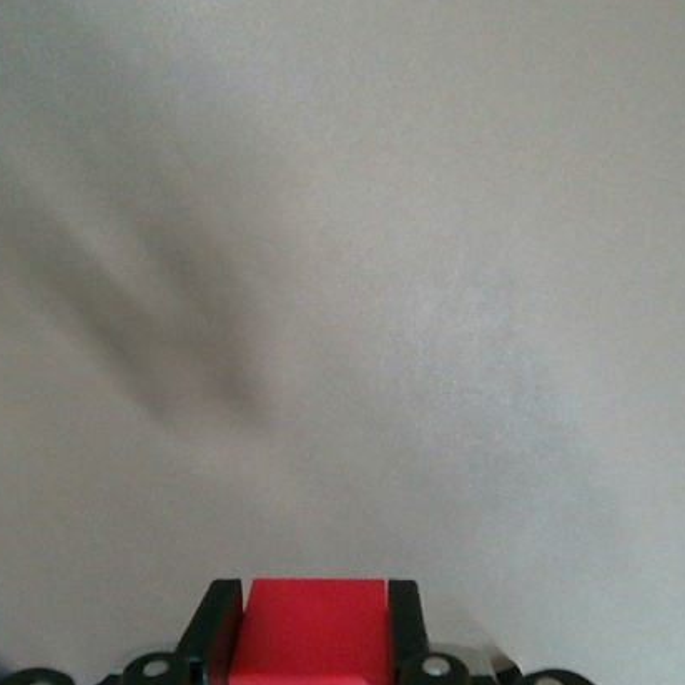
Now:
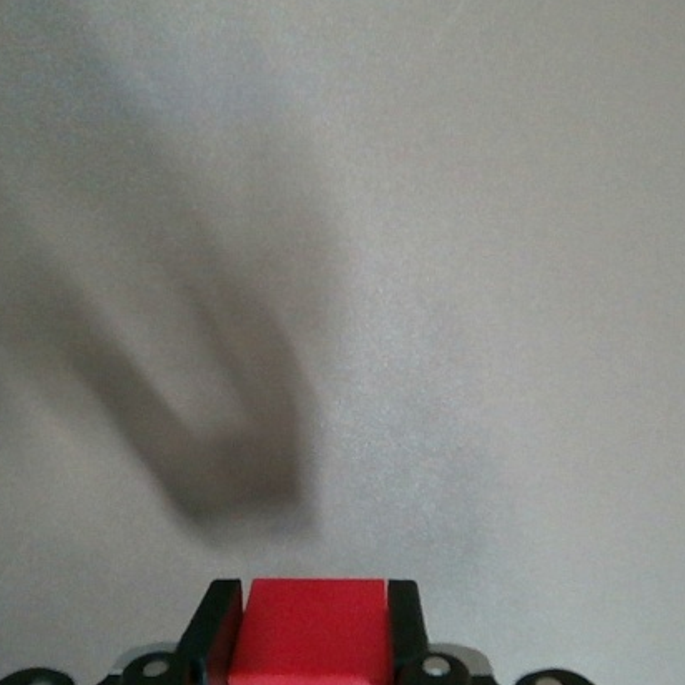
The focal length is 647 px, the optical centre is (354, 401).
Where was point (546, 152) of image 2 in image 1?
[596, 302]
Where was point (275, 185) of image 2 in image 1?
[409, 363]
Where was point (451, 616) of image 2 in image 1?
[572, 623]
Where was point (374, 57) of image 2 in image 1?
[466, 272]
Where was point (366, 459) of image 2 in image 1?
[493, 524]
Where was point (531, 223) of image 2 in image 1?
[592, 349]
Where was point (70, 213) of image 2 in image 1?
[282, 406]
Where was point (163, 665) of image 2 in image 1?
on the gripper
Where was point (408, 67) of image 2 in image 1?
[489, 272]
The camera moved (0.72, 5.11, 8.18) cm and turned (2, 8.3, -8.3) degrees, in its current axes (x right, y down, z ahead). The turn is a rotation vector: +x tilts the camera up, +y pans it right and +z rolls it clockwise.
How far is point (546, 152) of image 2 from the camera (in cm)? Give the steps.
Same point in image 1: (596, 302)
Lens distortion: small
Corrected for the turn = (596, 302) rotated by (-2, -8.3, 8.3) degrees = (503, 356)
Parallax in y = 356 − 152 = 204 px
Pixels from centre = 356 − 401 = -45 px
Depth = (focal length × move down − pixels from centre × move ahead) / parallax = (647 × 5.11 − (-45) × 8.18) / 204 = (3306.17 − (-368.1)) / 204 = 3674.27 / 204 = 18.0 cm
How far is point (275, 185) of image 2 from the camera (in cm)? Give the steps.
Same point in image 1: (409, 363)
Lens distortion: small
Corrected for the turn = (409, 363) rotated by (-2, -8.3, 8.3) degrees = (319, 387)
Parallax in y = 387 − 185 = 202 px
Pixels from centre = 387 − 401 = -14 px
Depth = (focal length × move down − pixels from centre × move ahead) / parallax = (647 × 5.11 − (-14) × 8.18) / 202 = (3306.17 − (-114.52)) / 202 = 3420.69 / 202 = 16.9 cm
